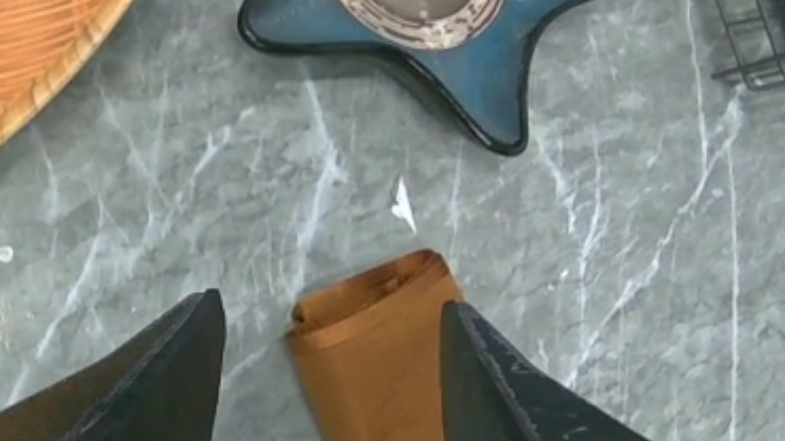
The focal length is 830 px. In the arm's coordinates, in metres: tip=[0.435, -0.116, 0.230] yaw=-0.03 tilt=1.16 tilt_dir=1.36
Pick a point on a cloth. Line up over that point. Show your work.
Cloth: pixel (361, 338)
Spot straight below the gripper: (145, 372)
Error right in the image ≈ 0.080 m
Error up in the image ≈ 0.015 m
Image right, in the arm's axes = (cos(yaw), sin(yaw)) = (cos(-0.03), sin(-0.03)) = (1.000, -0.030)
Image up, in the arm's axes = (-sin(yaw), cos(yaw)) = (0.030, 1.000)
Move = error right * image right + error up * image up = 0.080 * (1.000, -0.030) + 0.015 * (0.030, 1.000) = (0.080, 0.013) m
New position = tip + move = (0.435, -0.116) + (0.080, 0.013) = (0.515, -0.103) m
Length of the move = sqrt(0.080^2 + 0.013^2) = 0.081 m
Lined up to begin with (within 0.02 m)? 0.081 >= 0.02, so no
